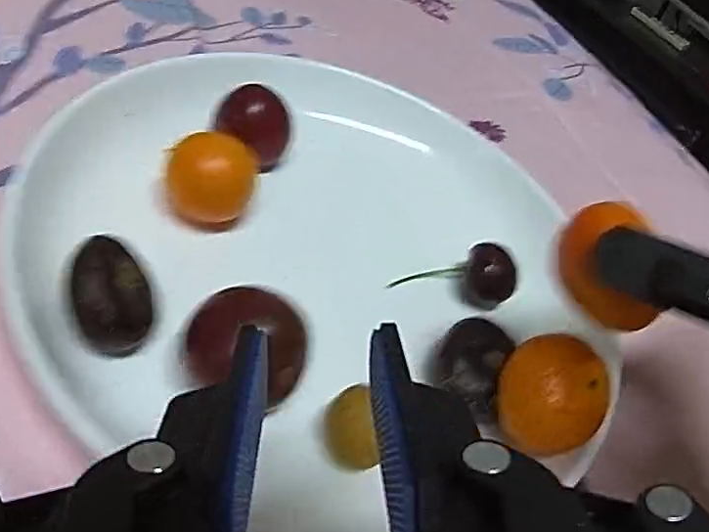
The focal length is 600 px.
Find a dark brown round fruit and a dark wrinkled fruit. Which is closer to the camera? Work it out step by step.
Dark brown round fruit: pixel (255, 115), depth ≈ 27.2 cm
Dark wrinkled fruit: pixel (109, 288), depth ≈ 18.4 cm
Comparison: 18.4 < 27.2
Closer: dark wrinkled fruit
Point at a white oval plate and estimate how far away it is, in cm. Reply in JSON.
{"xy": [385, 186], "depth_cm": 31.2}
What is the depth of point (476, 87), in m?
0.434
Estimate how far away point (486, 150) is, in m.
0.322
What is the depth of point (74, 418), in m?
0.148
